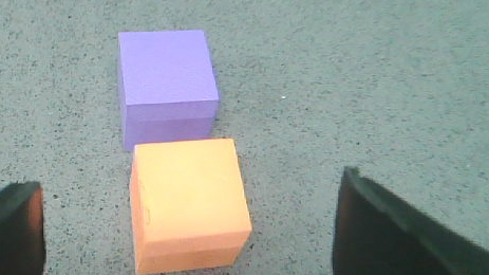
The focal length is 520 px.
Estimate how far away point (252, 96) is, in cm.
41.2
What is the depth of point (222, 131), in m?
0.389
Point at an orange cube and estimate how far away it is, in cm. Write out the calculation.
Position in the image: (188, 198)
Endpoints: (184, 141), (195, 268)
Apparent size = √((195 - 184)² + (268 - 141)²) = 127 px
Actual size ≈ 7.7 cm
Depth = focal length · actual size / apparent size = 520 · 7.7 / 127 = 31.5 cm
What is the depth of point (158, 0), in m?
0.463
